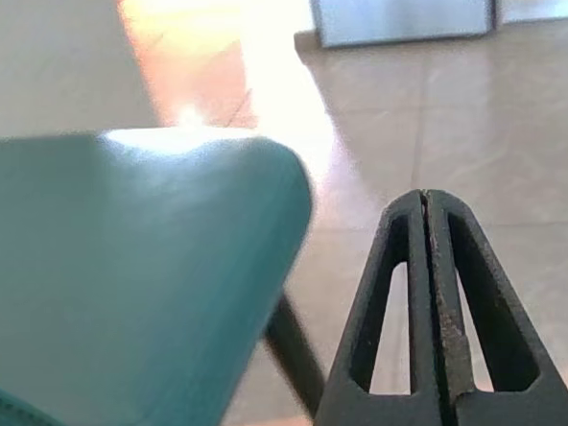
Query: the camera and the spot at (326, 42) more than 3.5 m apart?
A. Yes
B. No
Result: B. No
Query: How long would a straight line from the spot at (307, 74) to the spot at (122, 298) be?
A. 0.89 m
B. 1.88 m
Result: B. 1.88 m
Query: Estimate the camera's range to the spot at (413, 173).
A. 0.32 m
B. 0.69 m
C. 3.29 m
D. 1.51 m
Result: D. 1.51 m
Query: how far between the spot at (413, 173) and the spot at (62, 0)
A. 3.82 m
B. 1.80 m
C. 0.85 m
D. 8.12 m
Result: C. 0.85 m
